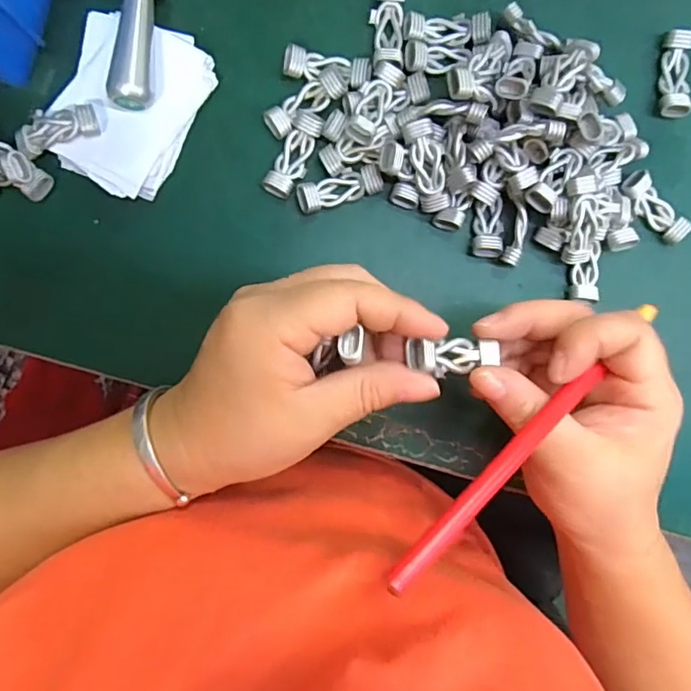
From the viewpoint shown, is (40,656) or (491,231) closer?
(40,656)

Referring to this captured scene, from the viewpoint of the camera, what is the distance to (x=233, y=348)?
0.190 m

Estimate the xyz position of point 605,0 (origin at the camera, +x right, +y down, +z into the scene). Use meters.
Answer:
(0.143, -0.191, 0.288)

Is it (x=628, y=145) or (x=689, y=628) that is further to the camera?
(x=628, y=145)

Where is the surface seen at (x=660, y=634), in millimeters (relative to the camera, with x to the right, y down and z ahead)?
(144, 132, 248)

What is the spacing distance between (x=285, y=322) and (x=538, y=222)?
170 mm

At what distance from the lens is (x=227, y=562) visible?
0.664ft

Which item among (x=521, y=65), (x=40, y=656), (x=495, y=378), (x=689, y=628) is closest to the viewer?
(x=40, y=656)

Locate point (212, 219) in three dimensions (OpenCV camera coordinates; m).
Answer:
(-0.072, -0.069, 0.288)

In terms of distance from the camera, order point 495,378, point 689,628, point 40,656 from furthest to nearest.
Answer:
point 689,628
point 495,378
point 40,656

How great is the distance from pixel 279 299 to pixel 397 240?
113mm

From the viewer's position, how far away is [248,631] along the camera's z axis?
182 mm

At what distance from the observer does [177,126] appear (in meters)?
0.274

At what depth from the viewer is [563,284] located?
0.295 metres

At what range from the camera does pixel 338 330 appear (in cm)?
19.8

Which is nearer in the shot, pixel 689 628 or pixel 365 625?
pixel 365 625

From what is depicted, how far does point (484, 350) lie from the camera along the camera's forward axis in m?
0.230

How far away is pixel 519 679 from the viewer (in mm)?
197

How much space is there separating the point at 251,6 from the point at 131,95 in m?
0.081

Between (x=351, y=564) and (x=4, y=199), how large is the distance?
25.5 cm

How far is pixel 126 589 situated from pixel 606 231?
27.6 centimetres

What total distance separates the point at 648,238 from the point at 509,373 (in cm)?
14.0

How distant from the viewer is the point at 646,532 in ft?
0.776
